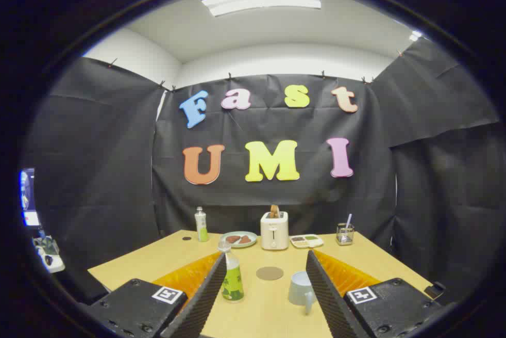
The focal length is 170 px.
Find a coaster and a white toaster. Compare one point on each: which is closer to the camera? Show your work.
Coaster: pixel (270, 273), depth ≈ 51.4 cm
White toaster: pixel (274, 231), depth ≈ 72.0 cm
Comparison: 51.4 < 72.0
Closer: coaster
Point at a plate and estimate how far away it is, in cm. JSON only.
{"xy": [238, 239], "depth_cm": 85.2}
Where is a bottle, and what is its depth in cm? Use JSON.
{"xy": [232, 280], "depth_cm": 34.0}
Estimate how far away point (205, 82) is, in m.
1.10
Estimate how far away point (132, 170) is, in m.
0.85
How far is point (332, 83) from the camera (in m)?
1.06
